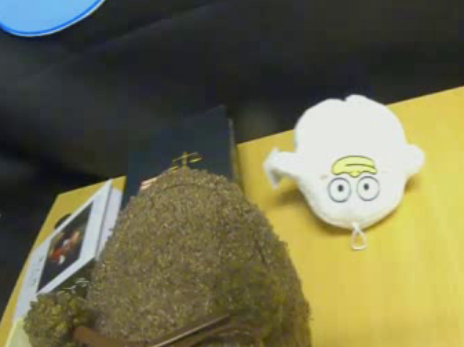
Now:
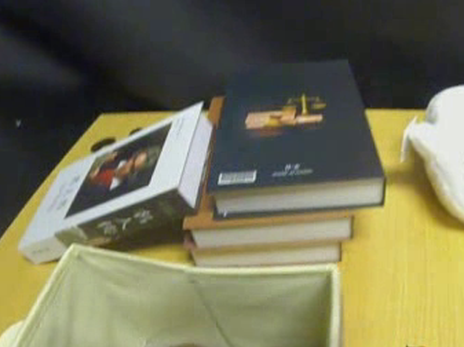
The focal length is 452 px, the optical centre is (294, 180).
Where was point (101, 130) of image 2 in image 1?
[60, 208]
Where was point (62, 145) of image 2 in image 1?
[34, 227]
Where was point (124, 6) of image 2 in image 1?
[41, 99]
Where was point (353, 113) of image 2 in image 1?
[226, 156]
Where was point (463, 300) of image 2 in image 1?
[350, 301]
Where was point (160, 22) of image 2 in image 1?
[75, 105]
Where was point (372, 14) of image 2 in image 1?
[246, 49]
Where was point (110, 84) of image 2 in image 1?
[58, 168]
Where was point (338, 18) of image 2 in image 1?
[218, 61]
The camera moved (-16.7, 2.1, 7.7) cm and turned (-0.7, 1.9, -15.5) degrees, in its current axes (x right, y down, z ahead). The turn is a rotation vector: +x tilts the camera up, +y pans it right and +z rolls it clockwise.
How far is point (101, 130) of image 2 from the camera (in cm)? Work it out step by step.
Match in image 1: (60, 208)
Lens distortion: too large to triangulate
Depth by eye ≈ 81.5 cm
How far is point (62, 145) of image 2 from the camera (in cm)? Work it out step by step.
Match in image 1: (34, 227)
Lens distortion: too large to triangulate
Depth by eye ≈ 88.7 cm
